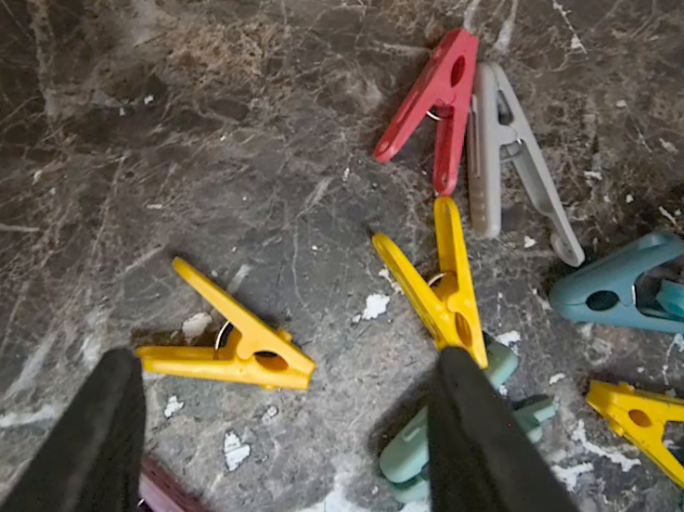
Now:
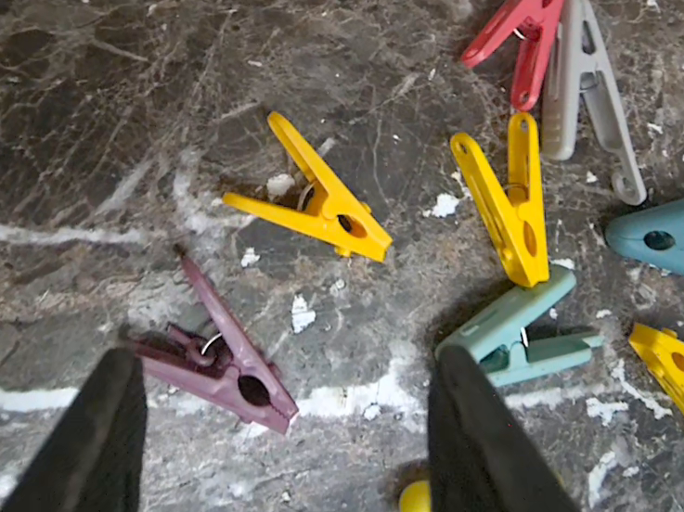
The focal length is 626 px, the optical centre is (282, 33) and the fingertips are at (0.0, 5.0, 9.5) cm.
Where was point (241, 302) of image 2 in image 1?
[170, 453]
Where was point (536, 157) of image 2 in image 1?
[462, 243]
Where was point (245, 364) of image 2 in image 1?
out of view
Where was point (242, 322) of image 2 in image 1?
[172, 474]
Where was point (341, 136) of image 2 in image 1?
[255, 261]
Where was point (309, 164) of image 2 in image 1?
[221, 306]
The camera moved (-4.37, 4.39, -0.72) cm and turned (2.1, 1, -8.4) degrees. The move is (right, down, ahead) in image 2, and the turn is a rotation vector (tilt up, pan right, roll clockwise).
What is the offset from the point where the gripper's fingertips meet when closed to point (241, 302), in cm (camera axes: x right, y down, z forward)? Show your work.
Same point in image 1: (170, 453)
Lens distortion: small
Corrected for the turn = (170, 453) rotated by (-2.1, -1, 8.4) degrees = (92, 466)
Shift in y = 466 - 302 = 164 px
Pixels from centre = 466 - 33 = 433 px
Depth = (focal length × move down - pixels from centre × move ahead) / shift = (626 × 4.39 - 433 × (-0.72)) / 164 = (2748.14 - (-311.76)) / 164 = 3059.9 / 164 = 18.7 cm
Right of the camera ≈ -1.2 cm
Down from the camera ≈ 7.6 cm
Offset = (right, down, depth) - fingertips = (-1.2, 7.6, 18.7) - (0.0, 5.0, 9.5) = (-1.2, 2.6, 9.2) cm
Is that point where the fingertips would close? no
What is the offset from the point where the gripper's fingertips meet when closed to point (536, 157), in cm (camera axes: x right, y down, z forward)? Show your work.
Same point in image 1: (462, 243)
Lens distortion: small
Corrected for the turn = (462, 243) rotated by (-2.1, -1, 8.4) degrees = (418, 291)
Shift in y = 291 - 157 = 134 px
Pixels from centre = 291 - 33 = 258 px
Depth = (focal length × move down - pixels from centre × move ahead) / shift = (626 × 4.39 - 258 × (-0.72)) / 134 = (2748.14 - (-185.76)) / 134 = 2933.9 / 134 = 21.9 cm
Right of the camera ≈ 8.9 cm
Down from the camera ≈ 4.1 cm
Offset = (right, down, depth) - fingertips = (8.9, 4.1, 21.9) - (0.0, 5.0, 9.5) = (8.9, -0.9, 12.4) cm
Is that point where the fingertips would close? no
